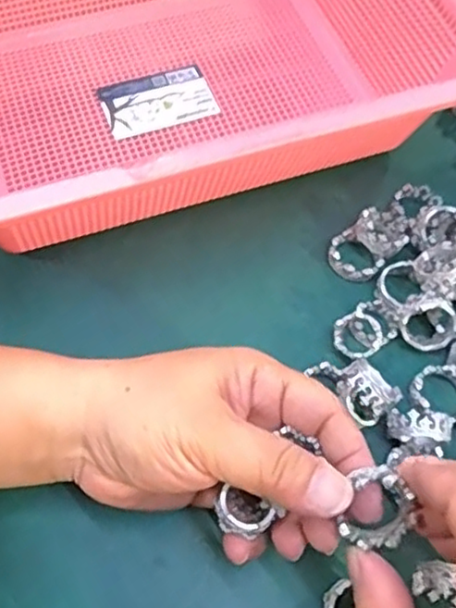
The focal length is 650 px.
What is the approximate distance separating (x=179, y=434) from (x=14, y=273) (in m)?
0.17

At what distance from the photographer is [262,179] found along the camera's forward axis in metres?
0.37

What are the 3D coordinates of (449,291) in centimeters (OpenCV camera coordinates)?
(10.7, -0.7, 32.6)

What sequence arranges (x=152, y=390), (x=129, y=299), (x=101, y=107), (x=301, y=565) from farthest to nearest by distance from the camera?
(x=101, y=107) > (x=129, y=299) > (x=301, y=565) > (x=152, y=390)

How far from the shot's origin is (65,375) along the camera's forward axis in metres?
0.25

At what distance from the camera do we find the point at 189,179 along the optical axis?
348 millimetres

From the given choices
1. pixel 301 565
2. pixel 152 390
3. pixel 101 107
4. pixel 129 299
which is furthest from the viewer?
pixel 101 107

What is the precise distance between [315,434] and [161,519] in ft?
0.28

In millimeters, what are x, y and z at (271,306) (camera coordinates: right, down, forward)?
(22, 1, 346)

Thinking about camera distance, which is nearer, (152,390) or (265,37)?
(152,390)

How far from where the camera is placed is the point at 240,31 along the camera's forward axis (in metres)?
0.43

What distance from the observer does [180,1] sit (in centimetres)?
43.5

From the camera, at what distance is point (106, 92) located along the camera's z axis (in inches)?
15.49

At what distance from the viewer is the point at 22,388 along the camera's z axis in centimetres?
24.7

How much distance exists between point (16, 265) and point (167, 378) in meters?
0.14

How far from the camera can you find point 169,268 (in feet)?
1.15

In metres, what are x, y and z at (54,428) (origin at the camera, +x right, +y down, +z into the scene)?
(-0.066, 0.047, 0.245)

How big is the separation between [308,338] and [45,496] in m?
0.15

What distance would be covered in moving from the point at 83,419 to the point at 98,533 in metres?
0.07

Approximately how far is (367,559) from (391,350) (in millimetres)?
128

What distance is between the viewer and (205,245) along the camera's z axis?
14.03 inches

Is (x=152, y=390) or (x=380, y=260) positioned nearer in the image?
(x=152, y=390)

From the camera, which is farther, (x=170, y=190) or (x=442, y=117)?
(x=442, y=117)
